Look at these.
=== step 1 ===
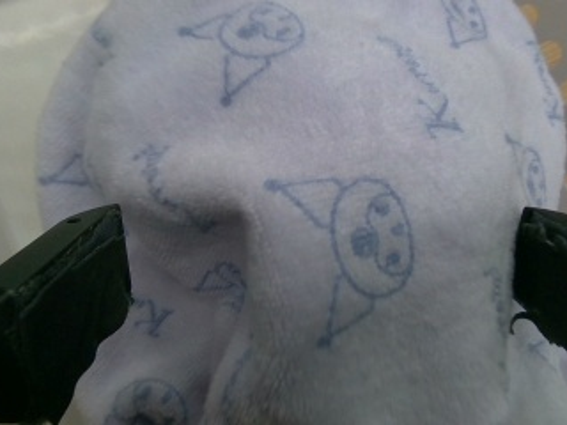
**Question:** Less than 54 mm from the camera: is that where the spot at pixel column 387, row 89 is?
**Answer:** no

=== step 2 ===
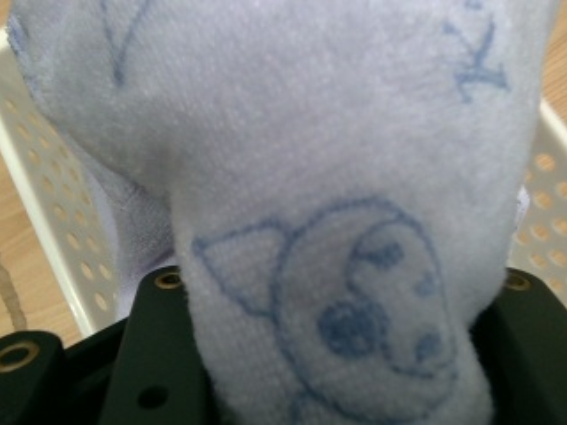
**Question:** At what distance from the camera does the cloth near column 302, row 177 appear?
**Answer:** 53 mm

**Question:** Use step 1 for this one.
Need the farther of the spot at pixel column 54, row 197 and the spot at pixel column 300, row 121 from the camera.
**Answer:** the spot at pixel column 54, row 197

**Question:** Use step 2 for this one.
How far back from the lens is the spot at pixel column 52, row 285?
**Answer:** 232 mm

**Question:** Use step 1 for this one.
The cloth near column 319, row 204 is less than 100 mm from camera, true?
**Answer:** yes

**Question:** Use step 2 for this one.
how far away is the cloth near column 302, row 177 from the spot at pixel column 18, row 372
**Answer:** 54 mm

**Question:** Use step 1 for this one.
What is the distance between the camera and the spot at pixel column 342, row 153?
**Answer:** 65 mm

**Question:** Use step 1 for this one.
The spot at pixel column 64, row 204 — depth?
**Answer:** 92 mm

